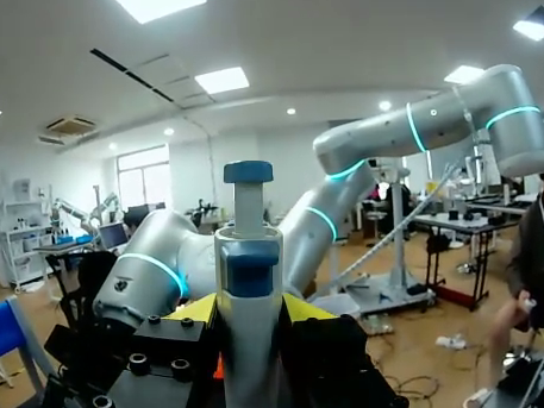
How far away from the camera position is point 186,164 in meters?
5.379

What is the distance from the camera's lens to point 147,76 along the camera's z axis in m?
2.403

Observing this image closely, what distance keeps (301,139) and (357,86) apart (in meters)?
1.975

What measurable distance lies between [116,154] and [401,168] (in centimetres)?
585.2

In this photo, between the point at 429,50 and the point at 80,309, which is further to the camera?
the point at 429,50

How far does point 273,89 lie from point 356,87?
1344 millimetres

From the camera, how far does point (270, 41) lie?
2.187m

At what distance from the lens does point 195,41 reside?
77.32 inches

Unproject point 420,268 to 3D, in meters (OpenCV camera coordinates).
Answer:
(1.940, 0.823, 2.794)

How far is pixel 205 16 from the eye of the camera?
1615mm

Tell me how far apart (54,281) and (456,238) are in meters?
6.893

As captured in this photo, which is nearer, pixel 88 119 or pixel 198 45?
pixel 198 45

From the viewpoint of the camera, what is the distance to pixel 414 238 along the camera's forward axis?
429.3cm

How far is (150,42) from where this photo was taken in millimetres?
1780

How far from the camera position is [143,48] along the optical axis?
1831mm

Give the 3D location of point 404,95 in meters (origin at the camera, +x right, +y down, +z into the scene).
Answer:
(2.350, -1.859, 3.697)

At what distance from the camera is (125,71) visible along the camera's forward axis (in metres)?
2.143

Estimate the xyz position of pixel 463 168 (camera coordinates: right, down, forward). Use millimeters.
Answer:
(4194, -745, 4295)

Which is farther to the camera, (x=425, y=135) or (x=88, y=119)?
(x=88, y=119)

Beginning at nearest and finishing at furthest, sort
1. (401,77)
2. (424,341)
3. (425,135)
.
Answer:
1. (425,135)
2. (424,341)
3. (401,77)

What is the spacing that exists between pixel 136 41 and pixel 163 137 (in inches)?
127.98

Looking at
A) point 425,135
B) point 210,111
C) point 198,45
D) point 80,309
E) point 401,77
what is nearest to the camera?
point 425,135

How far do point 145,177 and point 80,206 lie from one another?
1747mm
